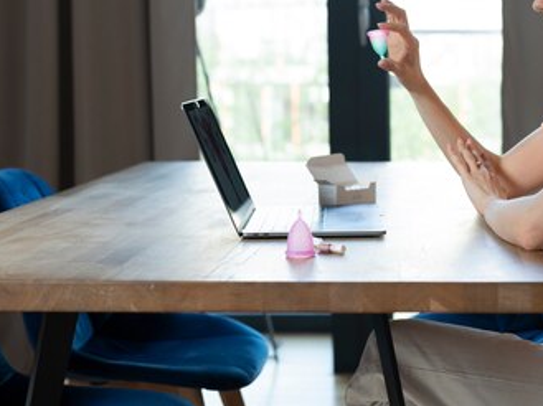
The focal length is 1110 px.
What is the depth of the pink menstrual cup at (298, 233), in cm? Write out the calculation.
Edge pixels: (298, 211), (298, 261)
True size: about 6.7 cm
Apparent size = 261 - 211 = 50 px
Distance from the camera = focal length * true size / apparent size = 1110 * 6.7 / 50 = 148.7 cm
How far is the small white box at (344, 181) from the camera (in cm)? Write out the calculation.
Edge pixels: (314, 182), (375, 182)
True size: about 11.5 cm
Apparent size = 375 - 314 = 61 px
Distance from the camera = focal length * true size / apparent size = 1110 * 11.5 / 61 = 209.3 cm
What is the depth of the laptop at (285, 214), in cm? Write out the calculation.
Edge pixels: (182, 105), (386, 231)
True size: about 39.9 cm
Apparent size = sqrt((386 - 182)^2 + (231 - 105)^2) = 240 px
Distance from the camera = focal length * true size / apparent size = 1110 * 39.9 / 240 = 184.5 cm
